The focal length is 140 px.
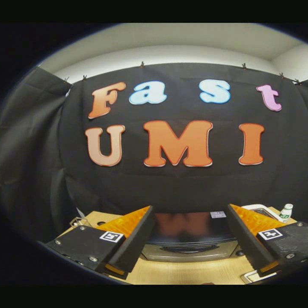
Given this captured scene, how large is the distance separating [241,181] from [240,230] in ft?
2.40

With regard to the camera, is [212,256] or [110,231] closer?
[110,231]

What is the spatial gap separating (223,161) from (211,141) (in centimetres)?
14.3

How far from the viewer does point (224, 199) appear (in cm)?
69.1

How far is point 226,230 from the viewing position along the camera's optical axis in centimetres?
32.5

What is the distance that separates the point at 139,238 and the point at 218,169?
697 millimetres

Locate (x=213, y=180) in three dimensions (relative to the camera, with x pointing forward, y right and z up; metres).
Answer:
(0.698, 0.319, -0.168)

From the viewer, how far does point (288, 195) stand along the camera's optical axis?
0.59 m

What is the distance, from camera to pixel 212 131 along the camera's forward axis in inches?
26.49

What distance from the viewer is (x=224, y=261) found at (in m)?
0.30

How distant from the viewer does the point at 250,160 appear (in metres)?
0.65

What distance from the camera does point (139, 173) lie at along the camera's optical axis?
77.4 cm

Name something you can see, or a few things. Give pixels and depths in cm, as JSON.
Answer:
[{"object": "toaster oven", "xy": [190, 248], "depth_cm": 29.0}]

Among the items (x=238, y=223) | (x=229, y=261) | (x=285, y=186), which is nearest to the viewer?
(x=238, y=223)

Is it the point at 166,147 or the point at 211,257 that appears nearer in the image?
the point at 211,257

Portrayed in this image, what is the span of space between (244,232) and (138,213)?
0.10m

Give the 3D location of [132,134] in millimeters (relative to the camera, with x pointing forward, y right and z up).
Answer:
(755, -119, 120)

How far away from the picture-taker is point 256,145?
63.9 centimetres
